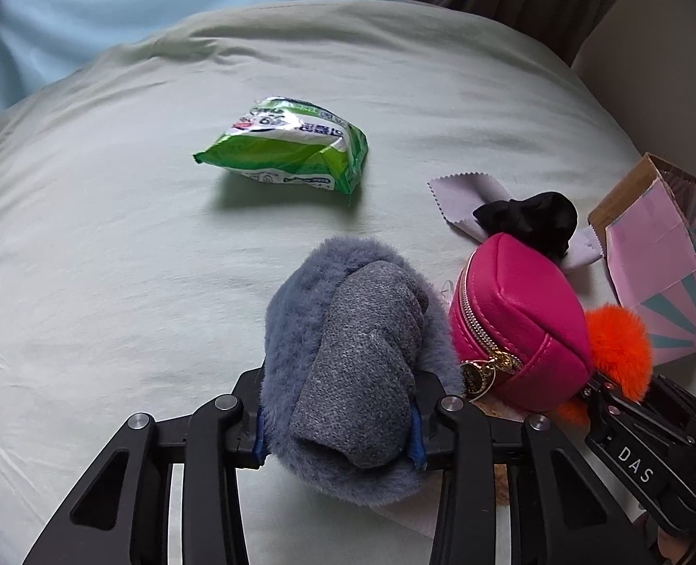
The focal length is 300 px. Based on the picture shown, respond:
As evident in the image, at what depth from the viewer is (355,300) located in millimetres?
84

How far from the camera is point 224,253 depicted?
0.163m

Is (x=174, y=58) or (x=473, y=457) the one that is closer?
(x=473, y=457)

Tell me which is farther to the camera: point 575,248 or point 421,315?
point 575,248

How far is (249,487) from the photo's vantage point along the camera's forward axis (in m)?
0.115

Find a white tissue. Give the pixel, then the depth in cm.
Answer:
(408,519), 11.6 cm

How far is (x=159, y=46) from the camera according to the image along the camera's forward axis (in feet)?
0.797

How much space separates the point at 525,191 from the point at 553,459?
236 mm

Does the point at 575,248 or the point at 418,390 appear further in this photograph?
the point at 575,248

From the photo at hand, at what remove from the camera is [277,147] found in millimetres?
159

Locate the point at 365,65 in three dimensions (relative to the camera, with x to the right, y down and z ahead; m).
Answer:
(0.022, -0.247, 0.277)

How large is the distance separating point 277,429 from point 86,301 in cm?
16.0

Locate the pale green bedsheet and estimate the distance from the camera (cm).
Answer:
(95, 265), 14.5 cm

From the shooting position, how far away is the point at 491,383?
0.103m

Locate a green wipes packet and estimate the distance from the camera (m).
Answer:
[291, 147], 0.160 m

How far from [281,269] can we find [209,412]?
0.338 ft

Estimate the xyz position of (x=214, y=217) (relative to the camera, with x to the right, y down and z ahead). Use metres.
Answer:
(-0.084, -0.040, 0.172)

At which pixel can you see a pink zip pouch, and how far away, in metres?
[521, 324], 0.096 metres

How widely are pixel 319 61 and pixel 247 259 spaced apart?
260mm

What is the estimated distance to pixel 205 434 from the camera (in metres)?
0.063

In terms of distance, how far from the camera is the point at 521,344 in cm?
9.7

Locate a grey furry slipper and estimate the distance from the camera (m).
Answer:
[355, 358], 0.074 m
